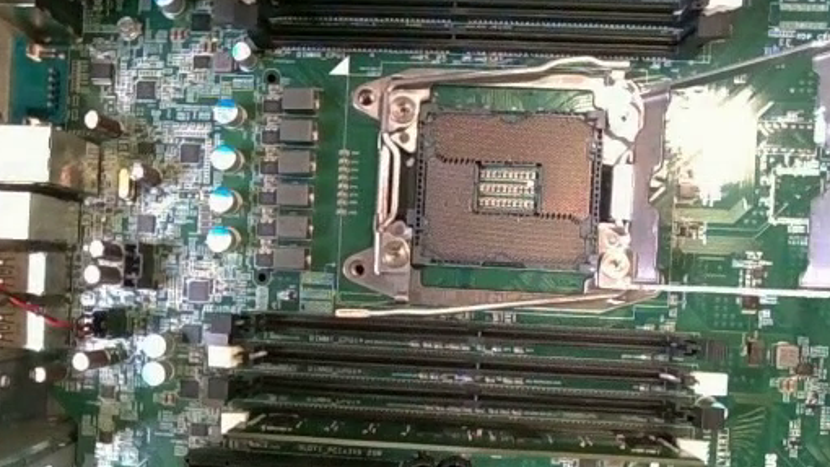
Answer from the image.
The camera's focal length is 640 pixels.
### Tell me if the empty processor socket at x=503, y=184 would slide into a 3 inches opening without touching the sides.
yep

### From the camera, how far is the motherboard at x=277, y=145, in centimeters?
around 21.2 centimeters

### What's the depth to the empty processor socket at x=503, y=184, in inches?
around 8.1 inches

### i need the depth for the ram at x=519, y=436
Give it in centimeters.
around 20.4 centimeters

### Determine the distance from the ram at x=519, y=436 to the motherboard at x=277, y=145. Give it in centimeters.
around 12.3 centimeters

